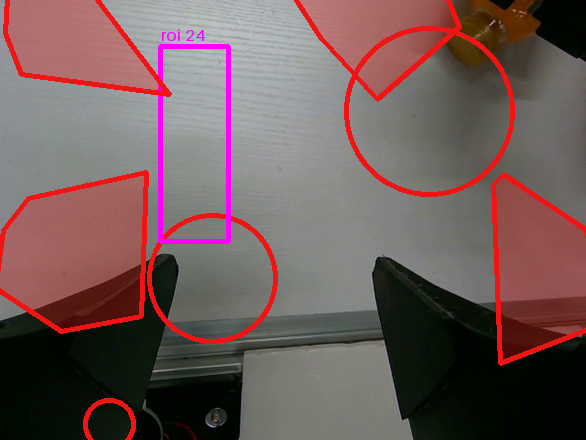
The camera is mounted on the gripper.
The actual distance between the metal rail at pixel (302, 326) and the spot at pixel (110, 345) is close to twenty-six centimetres.
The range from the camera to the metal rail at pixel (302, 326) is thirty-four centimetres.
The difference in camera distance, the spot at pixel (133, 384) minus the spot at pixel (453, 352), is three centimetres.
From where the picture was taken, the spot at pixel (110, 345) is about ten centimetres away.
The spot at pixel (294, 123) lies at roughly twenty-nine centimetres from the camera.
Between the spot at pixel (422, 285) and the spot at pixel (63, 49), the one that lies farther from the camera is the spot at pixel (63, 49).
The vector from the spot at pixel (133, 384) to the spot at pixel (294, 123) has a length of twenty-three centimetres.
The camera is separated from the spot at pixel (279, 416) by thirty-four centimetres.
